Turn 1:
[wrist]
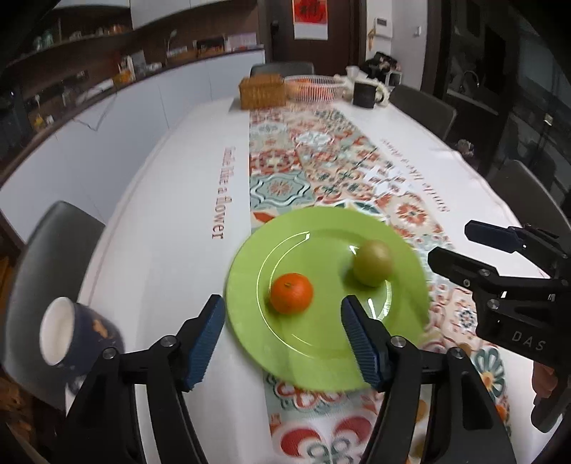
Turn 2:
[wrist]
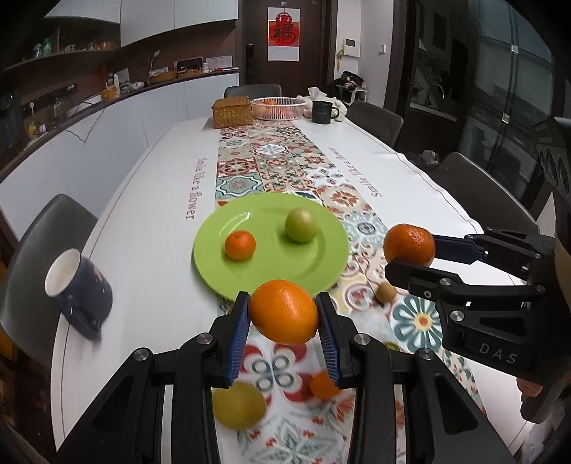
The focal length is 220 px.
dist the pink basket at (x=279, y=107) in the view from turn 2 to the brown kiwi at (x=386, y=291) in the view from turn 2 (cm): 82.8
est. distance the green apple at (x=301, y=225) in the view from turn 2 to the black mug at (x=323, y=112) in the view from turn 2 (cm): 72.3
